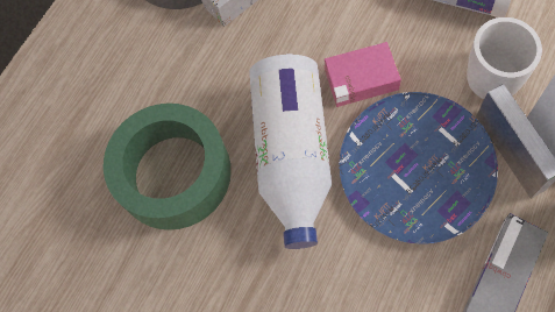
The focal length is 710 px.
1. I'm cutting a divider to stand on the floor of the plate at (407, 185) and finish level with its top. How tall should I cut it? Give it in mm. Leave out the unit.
10
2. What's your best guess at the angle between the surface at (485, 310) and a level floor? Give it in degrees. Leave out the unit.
0
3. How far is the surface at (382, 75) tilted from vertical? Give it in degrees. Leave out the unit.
90
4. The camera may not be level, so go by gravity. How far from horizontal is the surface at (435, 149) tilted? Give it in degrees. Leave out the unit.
0
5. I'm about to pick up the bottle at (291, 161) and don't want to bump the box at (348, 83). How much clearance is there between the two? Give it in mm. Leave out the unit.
10
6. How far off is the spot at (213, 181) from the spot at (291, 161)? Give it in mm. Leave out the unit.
76
